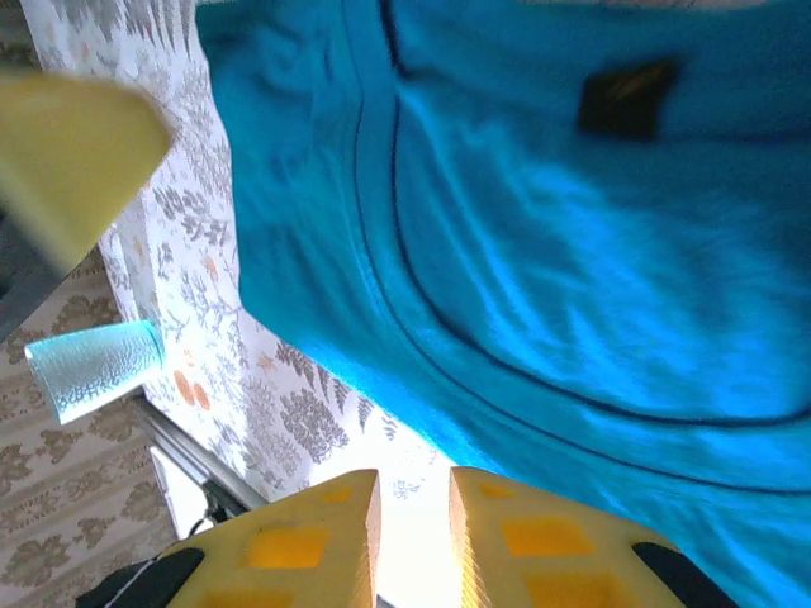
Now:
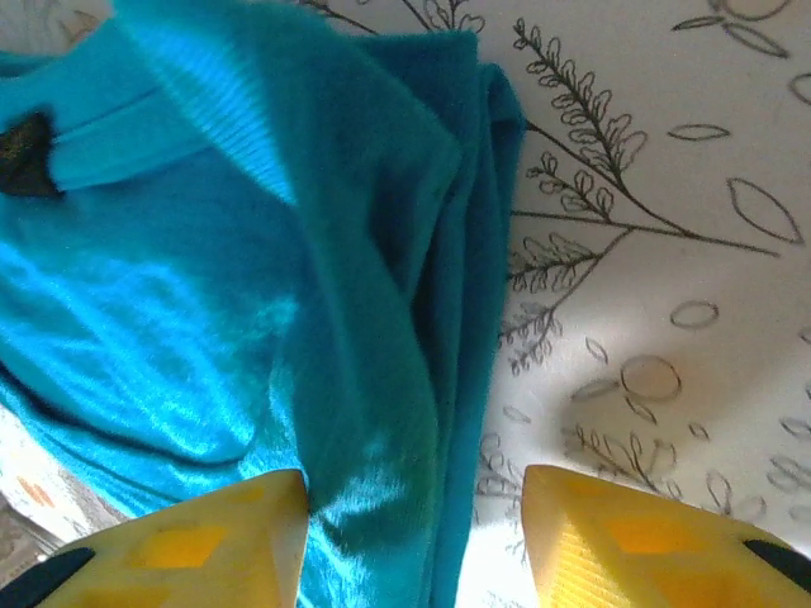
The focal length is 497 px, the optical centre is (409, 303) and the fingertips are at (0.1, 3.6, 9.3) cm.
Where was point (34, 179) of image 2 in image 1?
[634, 117]
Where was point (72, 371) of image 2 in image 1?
[522, 302]
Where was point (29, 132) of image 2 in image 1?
[656, 73]
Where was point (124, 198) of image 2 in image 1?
[759, 149]
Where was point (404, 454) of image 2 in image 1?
out of view
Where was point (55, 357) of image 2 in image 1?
[516, 284]
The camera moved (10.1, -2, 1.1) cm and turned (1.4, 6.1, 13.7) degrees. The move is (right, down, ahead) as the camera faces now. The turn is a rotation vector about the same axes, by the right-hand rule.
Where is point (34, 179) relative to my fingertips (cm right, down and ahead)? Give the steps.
In image 1: (634, 117)
Lens distortion: small
Without the rotation = (634, 117) rotated by (-1.4, -6.1, -13.7) degrees = (526, 97)
Parallax in x = 526 − 34 = 492 px
Pixels from centre = 526 − 409 = 117 px
Depth = (focal length × move right − pixels from centre × move ahead) ÷ parallax = (497 × 10.1 − 117 × 1.1) ÷ 492 = (5019.7 − 128.7) ÷ 492 = 4891 ÷ 492 = 9.9 cm
Right of the camera = (x − centre x) × depth ÷ focal length = (34 − 409) × 9.9 ÷ 497 = -7.5 cm
Down from the camera = (y − centre y) × depth ÷ focal length = (179 − 303) × 9.9 ÷ 497 = -2.5 cm
From the fingertips = (right, down, depth) − fingertips = (-7.5, -2.5, 9.9) − (0.1, 3.6, 9.3) = (-7.6, -6.1, 0.6) cm
Between the fingers? no
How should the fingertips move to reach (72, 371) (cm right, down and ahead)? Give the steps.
In image 1: (522, 302)
Lens distortion: small
Without the rotation = (522, 302) rotated by (-1.4, -6.1, -13.7) degrees = (466, 294)
Parallax in x = 466 − 72 = 394 px
Pixels from centre = 466 − 409 = 57 px
Depth = (focal length × move right − pixels from centre × move ahead) ÷ parallax = (497 × 10.1 − 57 × 1.1) ÷ 394 = (5019.7 − 62.7) ÷ 394 = 4957 ÷ 394 = 12.6 cm
Right of the camera ≈ -8.7 cm
Down from the camera ≈ 1.8 cm
From the fingertips = (right, down, depth) − fingertips = (-8.7, 1.8, 12.6) − (0.1, 3.6, 9.3) = (-8.8, -1.8, 3.3) cm
Between the fingers? no
